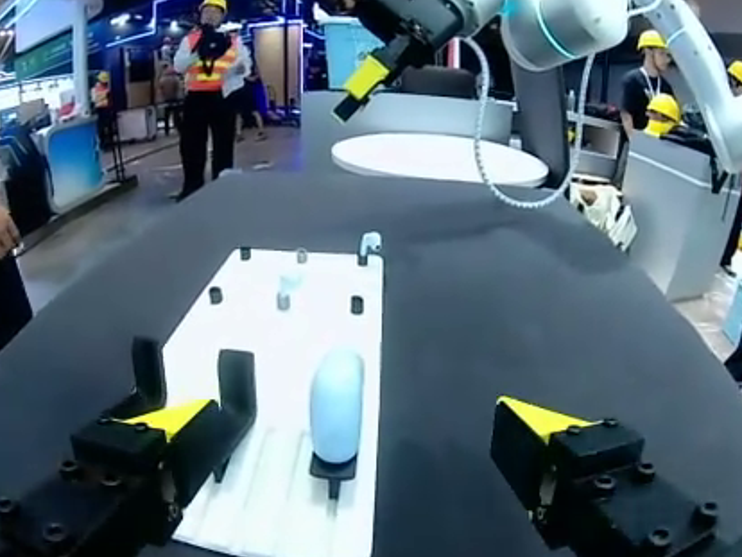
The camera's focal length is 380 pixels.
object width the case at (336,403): 2.3 cm
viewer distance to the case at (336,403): 14.9 cm
